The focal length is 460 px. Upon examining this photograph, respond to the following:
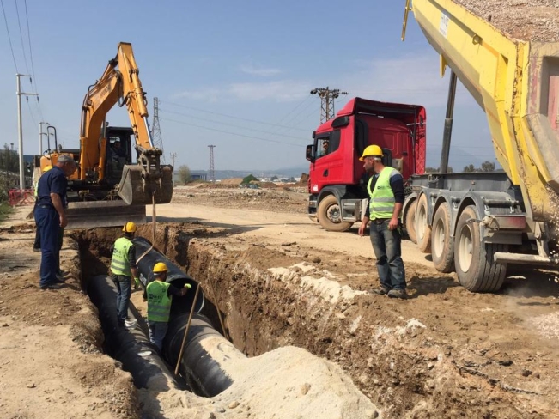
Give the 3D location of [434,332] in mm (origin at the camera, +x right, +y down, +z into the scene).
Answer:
(1483, 1182, 4396)

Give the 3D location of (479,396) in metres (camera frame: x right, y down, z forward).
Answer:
(1.57, 1.46, 3.58)

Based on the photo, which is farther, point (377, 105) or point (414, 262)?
point (377, 105)

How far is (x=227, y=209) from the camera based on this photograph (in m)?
21.1

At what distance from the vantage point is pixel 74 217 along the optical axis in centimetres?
1071

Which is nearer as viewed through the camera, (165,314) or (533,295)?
(533,295)

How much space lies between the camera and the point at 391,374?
4.53 meters

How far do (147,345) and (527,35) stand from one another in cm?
610

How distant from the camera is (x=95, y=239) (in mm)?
12036

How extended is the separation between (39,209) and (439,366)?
18.6ft

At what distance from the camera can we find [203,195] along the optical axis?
104ft

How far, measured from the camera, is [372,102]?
456 inches

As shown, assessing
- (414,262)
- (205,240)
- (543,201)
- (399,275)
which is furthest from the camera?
(205,240)

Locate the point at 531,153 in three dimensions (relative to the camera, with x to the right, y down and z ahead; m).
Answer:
(2.48, -0.55, 4.49)

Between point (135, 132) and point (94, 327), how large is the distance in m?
5.38

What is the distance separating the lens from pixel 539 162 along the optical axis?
440cm

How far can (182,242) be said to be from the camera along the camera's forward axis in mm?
11167

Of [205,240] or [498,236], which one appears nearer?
[498,236]

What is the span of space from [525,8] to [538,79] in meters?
2.04

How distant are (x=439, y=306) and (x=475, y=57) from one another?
320cm

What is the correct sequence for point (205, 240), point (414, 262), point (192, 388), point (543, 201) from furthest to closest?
point (205, 240) > point (414, 262) > point (192, 388) > point (543, 201)

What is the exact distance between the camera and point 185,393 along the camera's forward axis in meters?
4.99

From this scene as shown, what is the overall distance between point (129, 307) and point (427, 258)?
17.9 feet
